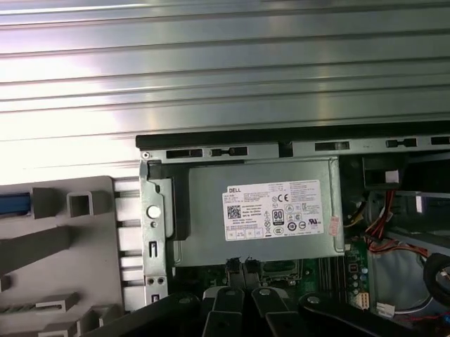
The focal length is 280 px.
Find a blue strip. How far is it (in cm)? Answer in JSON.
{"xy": [13, 203], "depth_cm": 29.9}
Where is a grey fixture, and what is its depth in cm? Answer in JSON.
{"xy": [71, 246], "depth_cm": 35.9}
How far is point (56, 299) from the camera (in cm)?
34.1
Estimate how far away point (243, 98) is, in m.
0.378
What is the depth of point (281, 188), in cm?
21.7
